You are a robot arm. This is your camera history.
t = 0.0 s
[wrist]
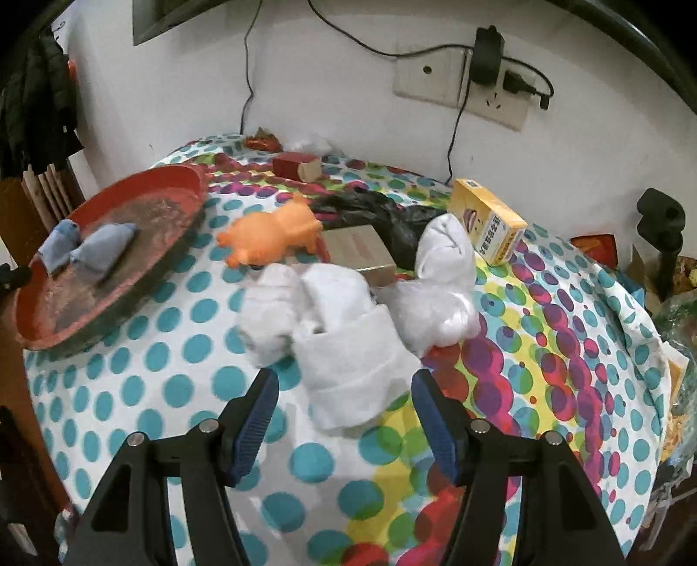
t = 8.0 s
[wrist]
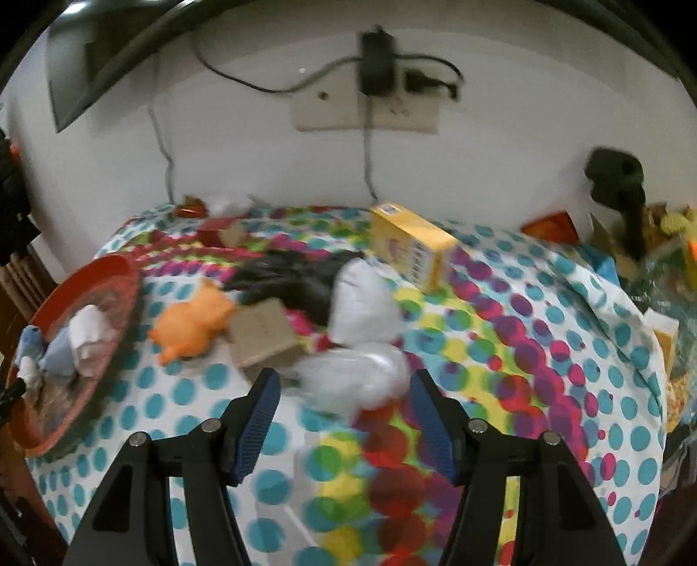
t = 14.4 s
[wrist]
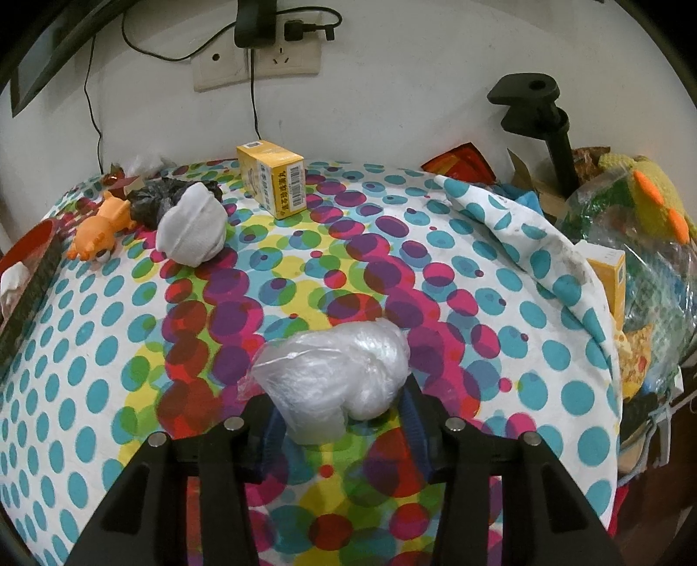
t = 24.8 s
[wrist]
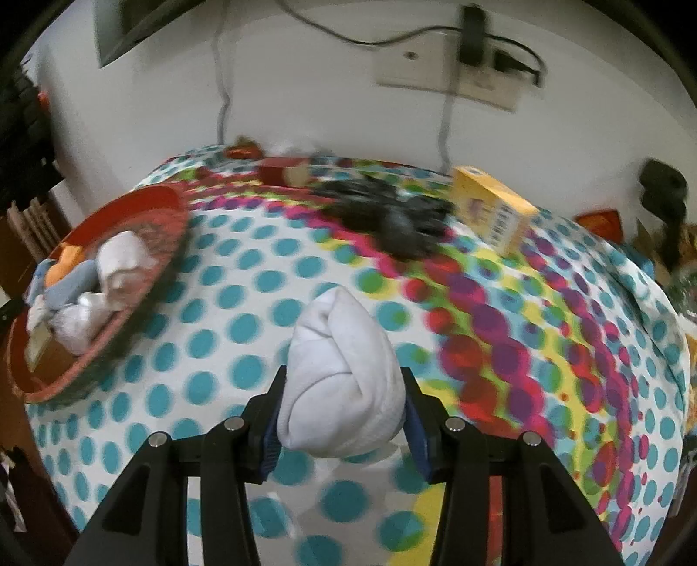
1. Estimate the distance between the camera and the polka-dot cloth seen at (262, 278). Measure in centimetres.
About 20.6 cm.
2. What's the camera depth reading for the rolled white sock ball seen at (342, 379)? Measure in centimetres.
I'd say 7.5 cm.
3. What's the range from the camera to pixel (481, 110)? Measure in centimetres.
It's about 22.5 cm away.
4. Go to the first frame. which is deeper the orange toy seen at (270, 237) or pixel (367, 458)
Looks like the orange toy seen at (270, 237).
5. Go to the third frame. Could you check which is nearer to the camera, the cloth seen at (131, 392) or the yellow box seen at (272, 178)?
It's the cloth.
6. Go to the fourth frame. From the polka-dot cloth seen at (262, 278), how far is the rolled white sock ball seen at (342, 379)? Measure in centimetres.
15.2 cm or so.
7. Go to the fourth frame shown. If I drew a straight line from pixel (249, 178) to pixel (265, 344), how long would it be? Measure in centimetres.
I'd say 26.3 cm.
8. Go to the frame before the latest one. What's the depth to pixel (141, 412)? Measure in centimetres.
Depth: 10.8 cm.
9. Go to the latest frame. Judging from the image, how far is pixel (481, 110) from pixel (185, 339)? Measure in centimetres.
My estimate is 38.0 cm.
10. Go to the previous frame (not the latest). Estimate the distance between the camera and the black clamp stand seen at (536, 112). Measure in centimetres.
It's 16.0 cm away.
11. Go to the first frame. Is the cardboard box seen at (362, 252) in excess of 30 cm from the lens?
no
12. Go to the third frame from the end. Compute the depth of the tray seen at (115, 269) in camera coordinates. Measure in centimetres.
Its depth is about 29.9 cm.
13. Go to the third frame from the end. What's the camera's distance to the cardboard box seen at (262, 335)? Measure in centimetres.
The camera is 16.2 cm from the cardboard box seen at (262, 335).
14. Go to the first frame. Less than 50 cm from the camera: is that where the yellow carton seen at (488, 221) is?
yes
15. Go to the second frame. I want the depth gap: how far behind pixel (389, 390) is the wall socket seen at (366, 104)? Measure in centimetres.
The wall socket seen at (366, 104) sits 8.8 cm further back.
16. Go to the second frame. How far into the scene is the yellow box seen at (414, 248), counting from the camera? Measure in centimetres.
Close to 21.8 cm.
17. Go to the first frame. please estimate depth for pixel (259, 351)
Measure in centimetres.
I'd say 14.5 cm.
